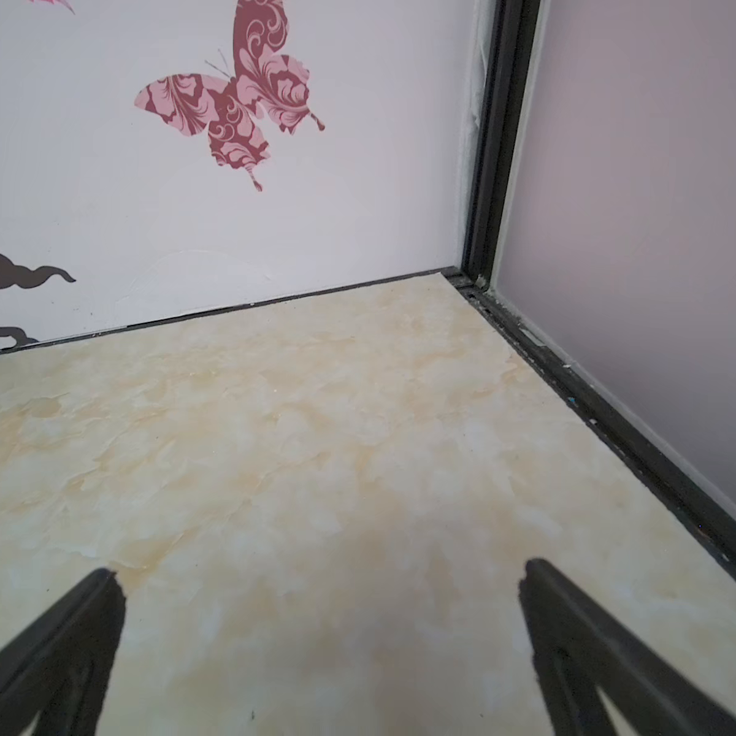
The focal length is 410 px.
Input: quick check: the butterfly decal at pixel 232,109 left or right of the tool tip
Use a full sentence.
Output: Measured against the claw, the butterfly decal at pixel 232,109 lies left.
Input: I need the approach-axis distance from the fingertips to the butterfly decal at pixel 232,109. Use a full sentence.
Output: In the gripper's forward direction, the gap from the tips to the butterfly decal at pixel 232,109 measures 0.42 metres.
